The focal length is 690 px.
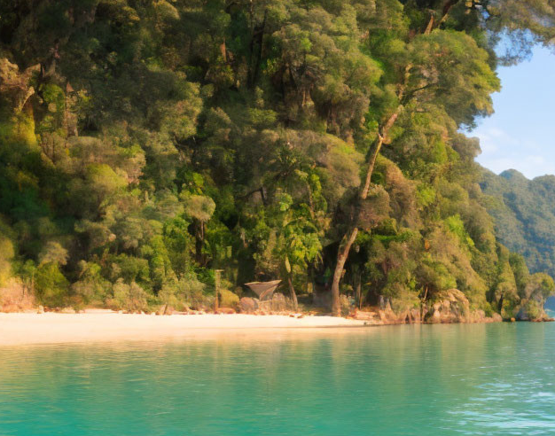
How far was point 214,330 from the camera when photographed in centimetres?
1953

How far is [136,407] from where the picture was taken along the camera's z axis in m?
7.65

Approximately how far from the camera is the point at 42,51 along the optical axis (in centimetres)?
2435

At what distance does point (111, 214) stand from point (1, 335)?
639 centimetres

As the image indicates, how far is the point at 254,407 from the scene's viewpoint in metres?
7.90

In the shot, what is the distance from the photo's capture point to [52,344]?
14248mm

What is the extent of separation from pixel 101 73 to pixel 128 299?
333 inches

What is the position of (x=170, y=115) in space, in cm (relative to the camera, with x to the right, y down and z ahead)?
(-362, -347, 2308)

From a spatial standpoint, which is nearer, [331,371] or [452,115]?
[331,371]

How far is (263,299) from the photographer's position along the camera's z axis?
2430 centimetres

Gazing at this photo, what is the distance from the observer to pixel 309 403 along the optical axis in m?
8.22

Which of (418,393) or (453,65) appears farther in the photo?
(453,65)

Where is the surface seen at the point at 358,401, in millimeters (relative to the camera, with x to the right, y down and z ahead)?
(966, 2191, 8354)

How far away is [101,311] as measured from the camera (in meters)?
19.5

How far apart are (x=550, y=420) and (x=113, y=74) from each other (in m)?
20.4

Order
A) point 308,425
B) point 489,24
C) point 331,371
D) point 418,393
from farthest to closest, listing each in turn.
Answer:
1. point 489,24
2. point 331,371
3. point 418,393
4. point 308,425

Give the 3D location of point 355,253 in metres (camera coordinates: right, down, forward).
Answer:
(3.26, 1.45, 28.79)

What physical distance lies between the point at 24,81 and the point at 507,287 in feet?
96.7

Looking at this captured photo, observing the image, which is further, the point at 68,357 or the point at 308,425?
the point at 68,357

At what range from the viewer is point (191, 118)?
77.3ft

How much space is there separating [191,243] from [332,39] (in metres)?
8.98

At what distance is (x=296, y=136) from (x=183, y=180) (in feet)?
14.7

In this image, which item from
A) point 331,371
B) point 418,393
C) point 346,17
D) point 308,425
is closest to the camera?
point 308,425
